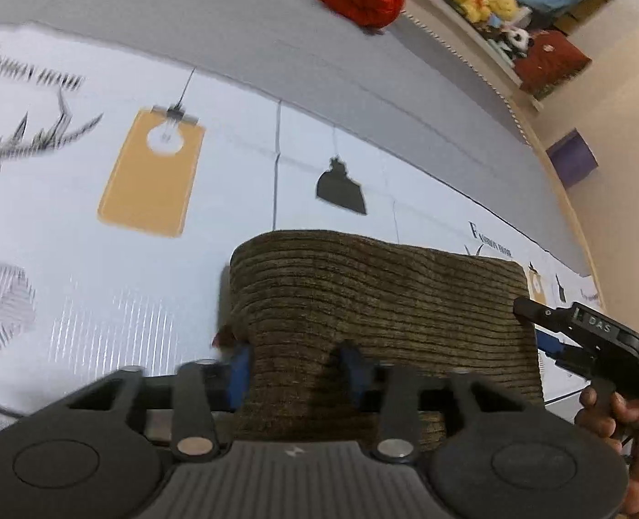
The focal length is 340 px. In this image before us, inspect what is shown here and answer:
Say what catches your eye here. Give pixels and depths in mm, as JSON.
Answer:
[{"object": "purple box", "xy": [571, 161], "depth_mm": 1170}, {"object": "white printed sheet", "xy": [77, 243], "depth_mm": 173}]

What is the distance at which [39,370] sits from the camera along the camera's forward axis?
0.130 meters

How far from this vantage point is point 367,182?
0.369 meters

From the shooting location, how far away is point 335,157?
0.356m

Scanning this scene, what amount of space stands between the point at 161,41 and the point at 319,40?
282 mm

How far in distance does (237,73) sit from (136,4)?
185 millimetres

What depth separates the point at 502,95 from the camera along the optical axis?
1.276 meters

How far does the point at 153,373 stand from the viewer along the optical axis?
0.549 feet

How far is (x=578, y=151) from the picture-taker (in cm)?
112.5

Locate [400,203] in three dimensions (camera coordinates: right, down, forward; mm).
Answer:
(93, -64, 385)

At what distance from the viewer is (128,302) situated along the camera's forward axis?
177mm

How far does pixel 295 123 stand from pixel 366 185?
0.101 metres

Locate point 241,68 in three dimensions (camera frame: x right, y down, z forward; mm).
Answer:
(-86, -217, 338)

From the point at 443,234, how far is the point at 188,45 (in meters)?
0.378

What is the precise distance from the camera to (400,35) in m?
0.789

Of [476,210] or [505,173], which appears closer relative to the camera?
[476,210]

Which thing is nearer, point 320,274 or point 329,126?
point 320,274
